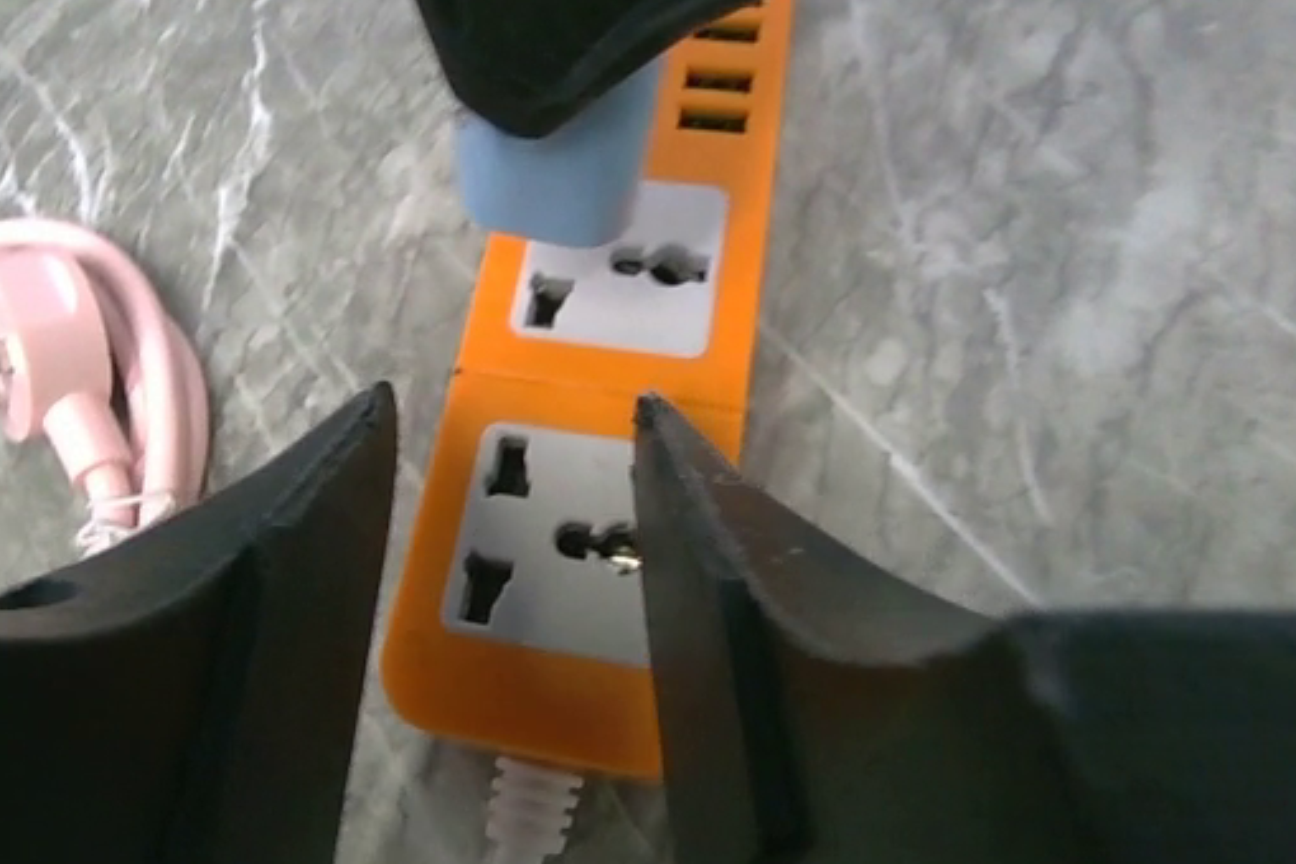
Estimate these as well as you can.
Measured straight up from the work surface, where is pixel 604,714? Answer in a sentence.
Its height is 31mm.

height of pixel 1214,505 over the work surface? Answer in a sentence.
Its height is 0mm.

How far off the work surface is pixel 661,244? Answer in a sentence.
Its height is 31mm.

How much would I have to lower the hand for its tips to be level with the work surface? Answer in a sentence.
I'd estimate 43mm.

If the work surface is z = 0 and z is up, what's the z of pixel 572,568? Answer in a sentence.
Its height is 31mm.

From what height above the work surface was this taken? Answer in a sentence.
The camera is at 182mm.

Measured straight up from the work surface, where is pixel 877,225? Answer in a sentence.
Its height is 0mm.

